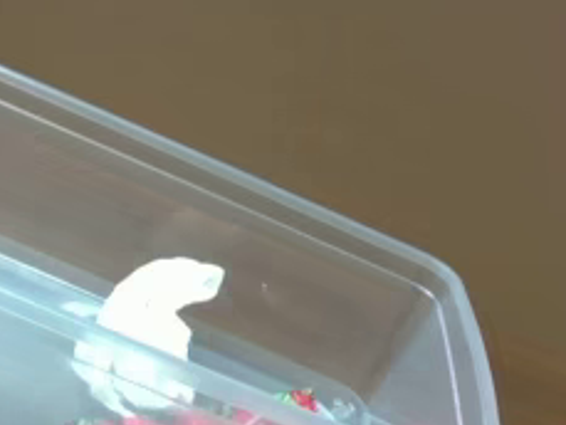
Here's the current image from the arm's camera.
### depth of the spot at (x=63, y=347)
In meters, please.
0.251 meters

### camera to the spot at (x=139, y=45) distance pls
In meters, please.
0.581 meters

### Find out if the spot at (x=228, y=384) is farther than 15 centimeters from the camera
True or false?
true

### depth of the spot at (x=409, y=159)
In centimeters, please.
59.7 centimeters

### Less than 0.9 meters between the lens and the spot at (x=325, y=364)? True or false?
true

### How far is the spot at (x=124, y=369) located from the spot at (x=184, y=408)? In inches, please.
0.9 inches

